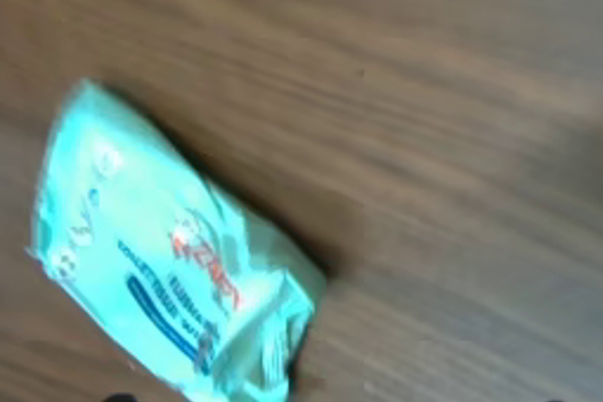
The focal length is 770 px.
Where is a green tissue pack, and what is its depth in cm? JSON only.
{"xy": [192, 280], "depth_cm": 24.4}
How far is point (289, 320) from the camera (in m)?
0.24
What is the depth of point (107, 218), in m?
0.27
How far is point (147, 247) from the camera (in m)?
0.26
